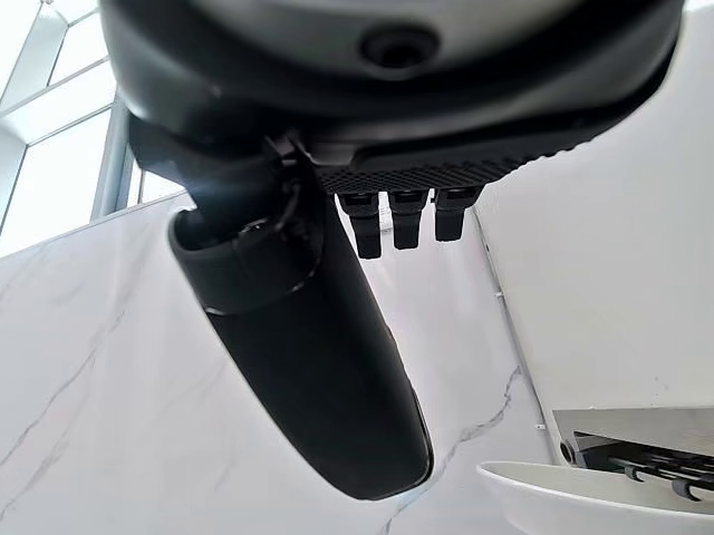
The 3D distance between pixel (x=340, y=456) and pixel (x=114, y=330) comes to 88.5 cm.
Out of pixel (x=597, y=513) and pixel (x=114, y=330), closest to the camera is pixel (x=597, y=513).
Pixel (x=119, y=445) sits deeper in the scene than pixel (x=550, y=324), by 23.5 cm.
